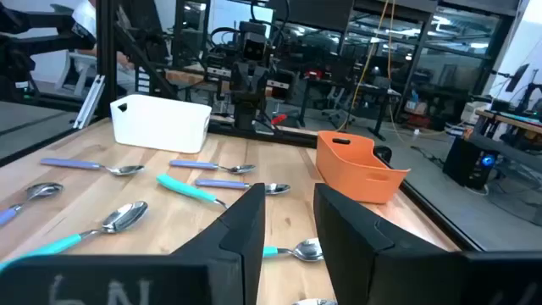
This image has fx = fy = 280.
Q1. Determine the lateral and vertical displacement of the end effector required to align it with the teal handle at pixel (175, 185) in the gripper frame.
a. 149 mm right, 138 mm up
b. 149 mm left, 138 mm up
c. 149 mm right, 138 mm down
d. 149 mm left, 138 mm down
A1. d

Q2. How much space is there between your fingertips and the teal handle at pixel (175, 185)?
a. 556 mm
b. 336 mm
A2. b

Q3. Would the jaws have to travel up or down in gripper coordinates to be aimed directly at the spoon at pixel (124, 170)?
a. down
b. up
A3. a

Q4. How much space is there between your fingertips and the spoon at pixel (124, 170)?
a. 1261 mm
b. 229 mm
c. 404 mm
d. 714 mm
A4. c

